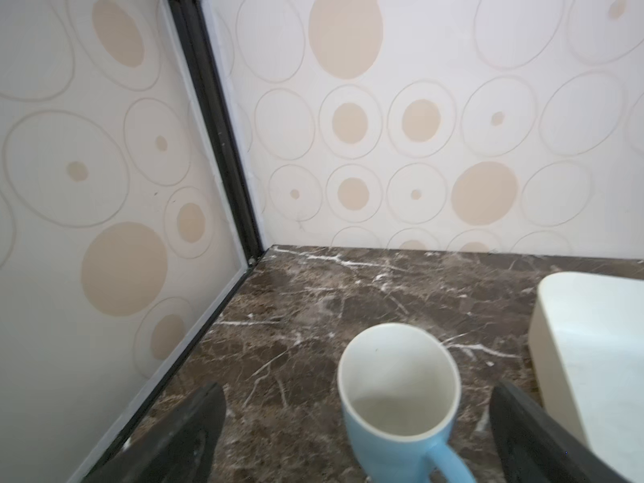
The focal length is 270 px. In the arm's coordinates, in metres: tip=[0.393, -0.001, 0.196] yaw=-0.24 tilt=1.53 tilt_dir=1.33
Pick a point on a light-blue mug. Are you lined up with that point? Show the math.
Light-blue mug: pixel (395, 397)
Going straight down, the gripper lands: below the image
Error right in the image ~ 0.034 m
Error up in the image ~ 0.095 m
Image right, in the arm's axes = (cos(yaw), sin(yaw)) = (cos(-0.24), sin(-0.24)) = (0.971, -0.238)
Image up, in the arm's axes = (-sin(yaw), cos(yaw)) = (0.238, 0.971)
Move = error right * image right + error up * image up = 0.034 * (0.971, -0.238) + 0.095 * (0.238, 0.971) = (0.056, 0.084) m
Goal = tip + move = (0.393, -0.001) + (0.056, 0.084) = (0.449, 0.083) m
Distance to move = sqrt(0.056**2 + 0.084**2) = 0.101 m
Lined up (within 0.02 m)? 0.101 >= 0.02, so no
